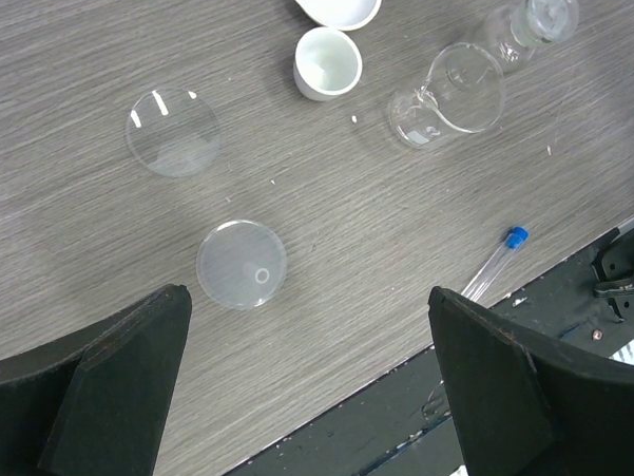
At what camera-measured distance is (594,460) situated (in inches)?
2.53

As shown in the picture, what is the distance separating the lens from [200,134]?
288 millimetres

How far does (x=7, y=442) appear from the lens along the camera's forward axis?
6.1 cm

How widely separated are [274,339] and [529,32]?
0.268m

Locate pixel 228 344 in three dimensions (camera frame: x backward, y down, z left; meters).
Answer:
(-0.294, 0.076, 0.063)

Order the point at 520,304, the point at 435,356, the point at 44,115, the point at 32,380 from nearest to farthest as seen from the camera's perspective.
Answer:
the point at 32,380 < the point at 44,115 < the point at 435,356 < the point at 520,304

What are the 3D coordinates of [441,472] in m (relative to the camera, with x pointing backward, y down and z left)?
(-0.337, 0.195, -0.103)

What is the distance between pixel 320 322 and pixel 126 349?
22.2cm

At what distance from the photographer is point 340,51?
0.283m

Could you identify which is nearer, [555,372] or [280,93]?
[555,372]

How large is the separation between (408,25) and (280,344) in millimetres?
268

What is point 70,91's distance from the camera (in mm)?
266

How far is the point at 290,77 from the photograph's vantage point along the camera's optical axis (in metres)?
0.306

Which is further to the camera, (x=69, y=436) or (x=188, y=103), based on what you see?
(x=188, y=103)

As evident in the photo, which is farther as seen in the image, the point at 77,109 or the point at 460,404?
the point at 77,109

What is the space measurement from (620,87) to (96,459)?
492 millimetres

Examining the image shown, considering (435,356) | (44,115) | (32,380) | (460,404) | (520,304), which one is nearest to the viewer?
(32,380)

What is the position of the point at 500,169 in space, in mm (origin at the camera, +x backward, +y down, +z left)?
(-355, -59, -158)

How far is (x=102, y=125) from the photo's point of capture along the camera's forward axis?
272 mm

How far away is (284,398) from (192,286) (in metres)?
0.107

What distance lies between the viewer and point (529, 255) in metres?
0.363

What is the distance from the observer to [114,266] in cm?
27.3

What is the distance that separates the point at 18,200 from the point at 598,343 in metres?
0.484
